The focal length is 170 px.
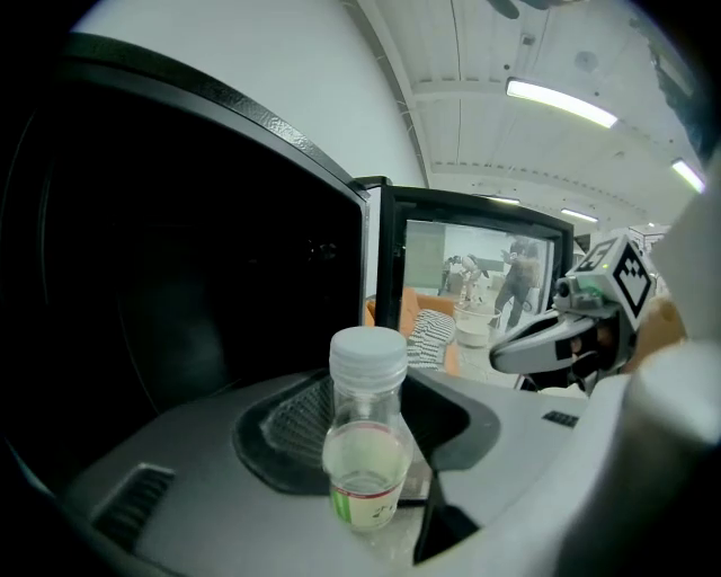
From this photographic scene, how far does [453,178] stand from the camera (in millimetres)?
3281

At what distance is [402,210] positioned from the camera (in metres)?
0.24

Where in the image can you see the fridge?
(170, 283)

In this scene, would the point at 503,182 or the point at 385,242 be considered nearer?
the point at 385,242

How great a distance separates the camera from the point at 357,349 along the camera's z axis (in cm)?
7.9

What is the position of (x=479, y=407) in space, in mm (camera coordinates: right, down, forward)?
(47, 48, 52)

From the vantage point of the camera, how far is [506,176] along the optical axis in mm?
2603

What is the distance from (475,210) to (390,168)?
1.57 metres

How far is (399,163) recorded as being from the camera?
165.4 cm

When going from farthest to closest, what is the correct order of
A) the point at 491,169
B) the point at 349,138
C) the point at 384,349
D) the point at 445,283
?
1. the point at 491,169
2. the point at 349,138
3. the point at 445,283
4. the point at 384,349

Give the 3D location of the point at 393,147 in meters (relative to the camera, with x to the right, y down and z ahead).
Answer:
(0.316, -1.433, 1.434)

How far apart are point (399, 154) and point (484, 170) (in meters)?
2.62

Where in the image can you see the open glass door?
(479, 265)

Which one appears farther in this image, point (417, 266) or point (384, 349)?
point (417, 266)

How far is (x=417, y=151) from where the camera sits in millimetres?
2476

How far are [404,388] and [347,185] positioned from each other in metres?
0.24

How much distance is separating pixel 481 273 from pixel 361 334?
0.930ft

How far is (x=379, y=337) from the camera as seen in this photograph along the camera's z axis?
91mm

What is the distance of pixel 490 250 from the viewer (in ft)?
0.85
